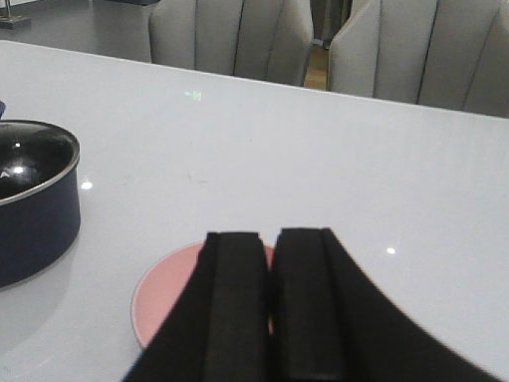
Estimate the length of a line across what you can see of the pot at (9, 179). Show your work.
True size ~ 15.2 cm
Edge pixels: (10, 121), (10, 283)
Size in pixels = 283 - 121 = 162 px
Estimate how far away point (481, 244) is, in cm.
52.8
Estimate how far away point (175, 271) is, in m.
0.384
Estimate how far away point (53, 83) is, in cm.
88.9
